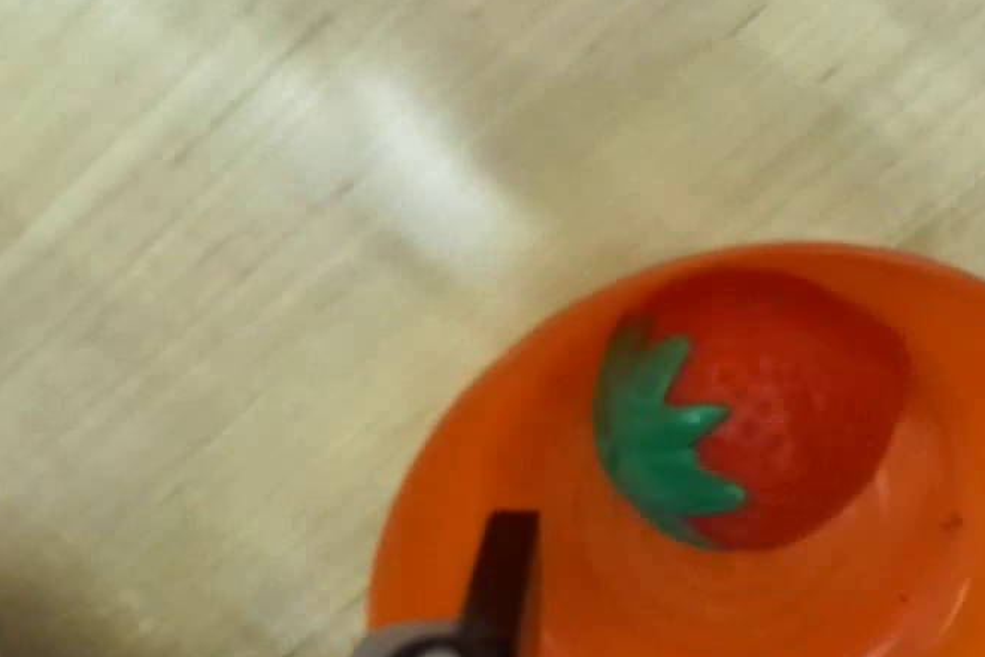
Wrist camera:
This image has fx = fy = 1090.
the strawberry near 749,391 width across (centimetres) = 5
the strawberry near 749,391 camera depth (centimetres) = 17
